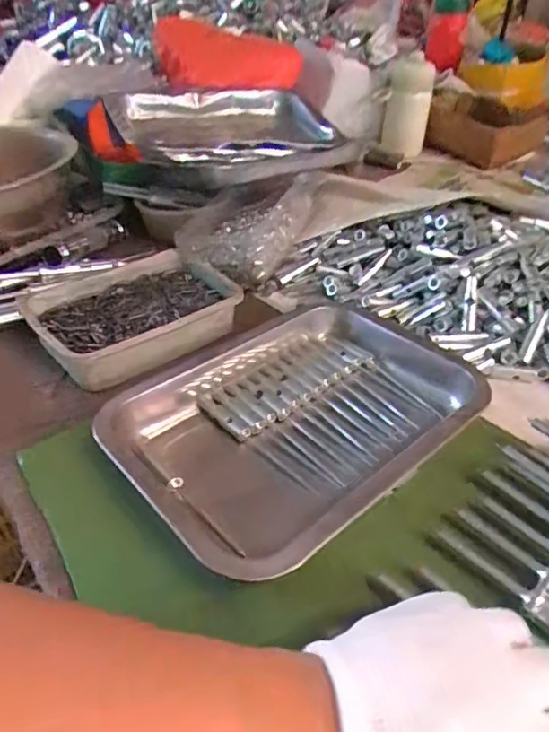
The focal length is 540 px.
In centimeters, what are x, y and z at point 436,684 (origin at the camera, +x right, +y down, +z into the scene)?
(6.3, 12.4, 21.0)

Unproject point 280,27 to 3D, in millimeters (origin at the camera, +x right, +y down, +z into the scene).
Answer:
(10, -598, 953)

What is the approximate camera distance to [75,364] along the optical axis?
42.5cm

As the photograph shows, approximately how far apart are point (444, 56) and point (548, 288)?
2.782ft

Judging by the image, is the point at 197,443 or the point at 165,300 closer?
the point at 197,443

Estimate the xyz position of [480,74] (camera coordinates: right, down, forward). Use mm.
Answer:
(392, -554, 1027)

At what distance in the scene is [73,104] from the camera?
703mm

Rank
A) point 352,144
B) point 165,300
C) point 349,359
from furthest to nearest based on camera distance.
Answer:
1. point 352,144
2. point 165,300
3. point 349,359

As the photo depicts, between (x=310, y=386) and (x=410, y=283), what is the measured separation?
16.2 centimetres

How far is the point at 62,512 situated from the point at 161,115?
0.50 m

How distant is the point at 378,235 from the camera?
1.884 ft

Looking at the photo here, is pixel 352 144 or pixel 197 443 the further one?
pixel 352 144

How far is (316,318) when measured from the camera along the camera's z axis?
1.612 feet

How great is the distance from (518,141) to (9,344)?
80.7 cm

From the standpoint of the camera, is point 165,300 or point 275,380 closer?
point 275,380

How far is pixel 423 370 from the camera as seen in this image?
0.44 m

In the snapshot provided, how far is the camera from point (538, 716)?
21.2 centimetres

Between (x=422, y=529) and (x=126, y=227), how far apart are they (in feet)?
1.79

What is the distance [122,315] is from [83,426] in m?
0.13

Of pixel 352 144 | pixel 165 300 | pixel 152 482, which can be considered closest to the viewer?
pixel 152 482

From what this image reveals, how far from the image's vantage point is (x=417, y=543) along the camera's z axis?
1.103 ft

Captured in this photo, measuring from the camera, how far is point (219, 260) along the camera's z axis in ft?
1.86

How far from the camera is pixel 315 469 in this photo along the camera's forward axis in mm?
388
